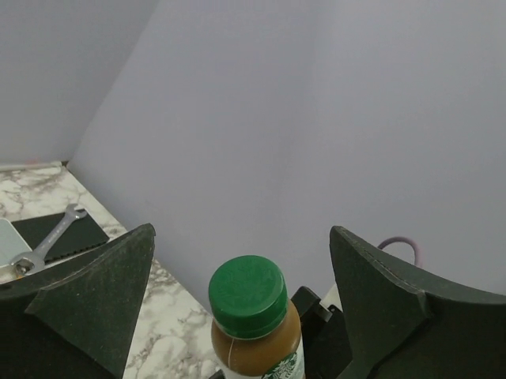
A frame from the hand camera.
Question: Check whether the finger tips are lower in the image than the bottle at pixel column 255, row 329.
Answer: No.

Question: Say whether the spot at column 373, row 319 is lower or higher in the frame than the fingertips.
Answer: Lower.

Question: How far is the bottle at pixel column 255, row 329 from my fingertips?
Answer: 5 centimetres.

